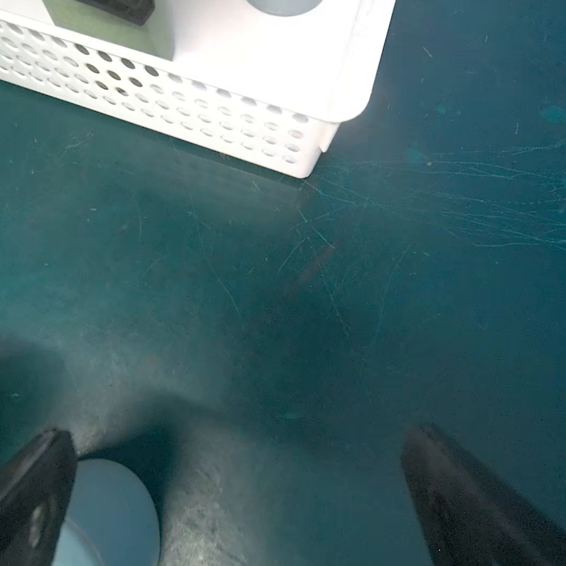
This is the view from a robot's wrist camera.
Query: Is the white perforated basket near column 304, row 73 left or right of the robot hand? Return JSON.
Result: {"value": "right"}
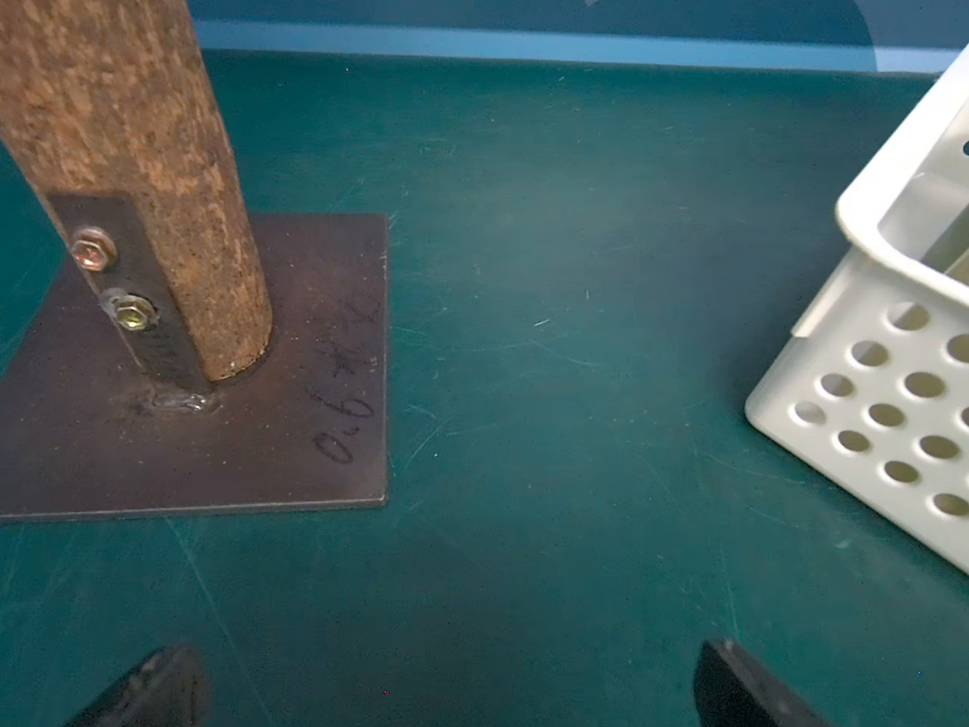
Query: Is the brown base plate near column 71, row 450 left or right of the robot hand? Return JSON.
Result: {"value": "left"}
